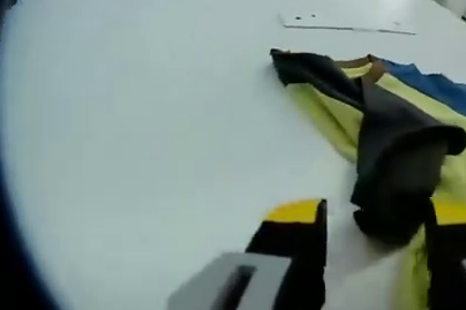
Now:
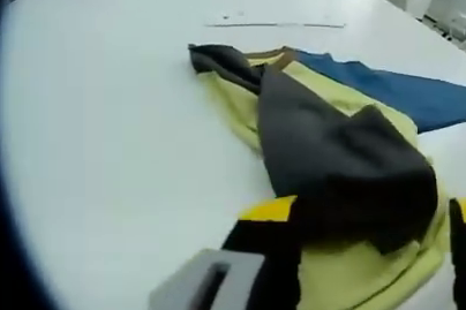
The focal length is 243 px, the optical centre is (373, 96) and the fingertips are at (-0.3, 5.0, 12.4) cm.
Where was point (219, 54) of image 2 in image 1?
[312, 63]
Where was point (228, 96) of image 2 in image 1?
[327, 109]
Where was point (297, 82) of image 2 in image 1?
[397, 97]
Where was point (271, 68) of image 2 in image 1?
[366, 80]
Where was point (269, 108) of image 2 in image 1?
[378, 125]
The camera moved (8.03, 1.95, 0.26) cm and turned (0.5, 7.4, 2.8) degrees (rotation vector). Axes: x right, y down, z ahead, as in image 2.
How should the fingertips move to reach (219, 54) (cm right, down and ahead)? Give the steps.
Match in image 1: (312, 63)
Lens distortion: too large to triangulate
Depth ≈ 22.8 cm
Right of the camera ≈ -17.1 cm
Down from the camera ≈ -4.7 cm
Offset = (right, down, depth) − fingertips = (-17.1, -4.7, 22.8) − (-0.3, 5.0, 12.4) = (-16.8, -9.7, 10.4) cm
Between the fingers? no
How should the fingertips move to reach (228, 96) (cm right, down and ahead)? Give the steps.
Match in image 1: (327, 109)
Lens distortion: too large to triangulate
Depth ≈ 21.5 cm
Right of the camera ≈ -14.6 cm
Down from the camera ≈ -0.1 cm
Offset = (right, down, depth) − fingertips = (-14.6, -0.1, 21.5) − (-0.3, 5.0, 12.4) = (-14.3, -5.1, 9.1) cm
Between the fingers? no
